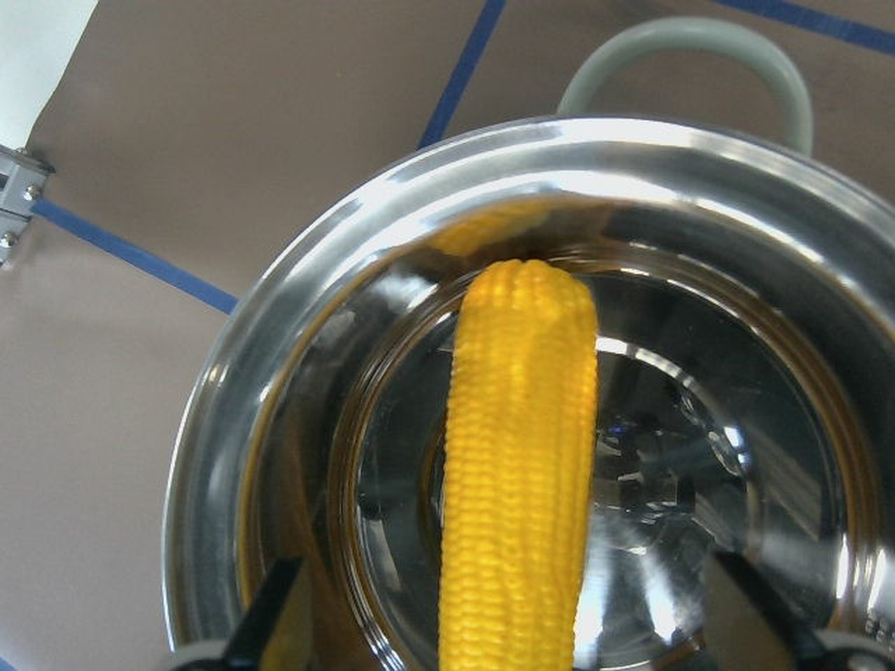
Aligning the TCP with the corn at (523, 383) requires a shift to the right.
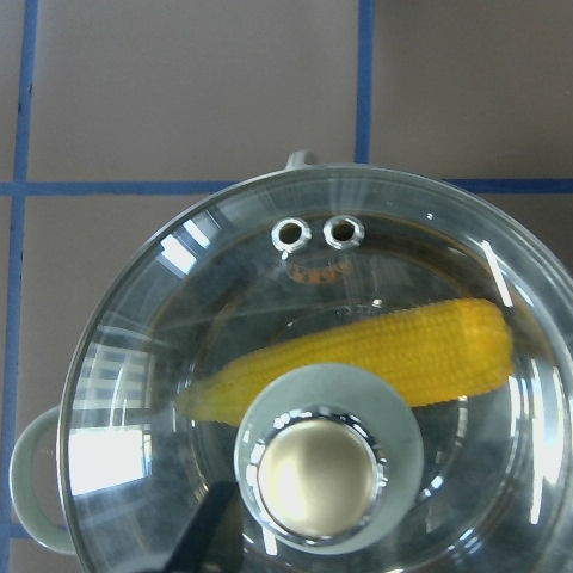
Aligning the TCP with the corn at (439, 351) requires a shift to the right.
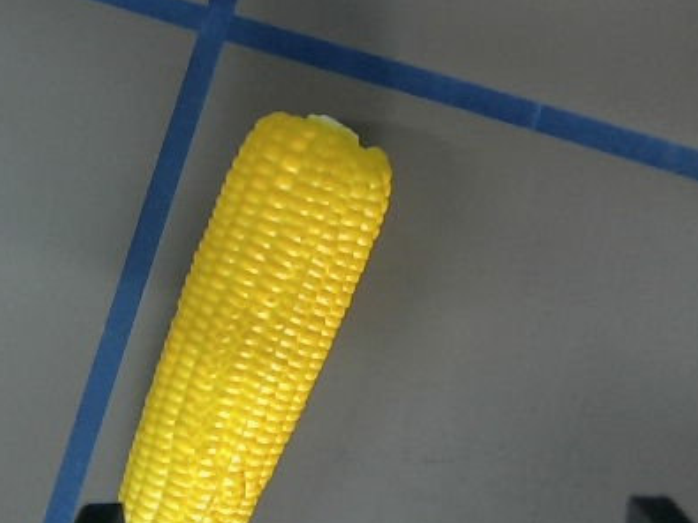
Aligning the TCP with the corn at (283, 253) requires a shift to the left.
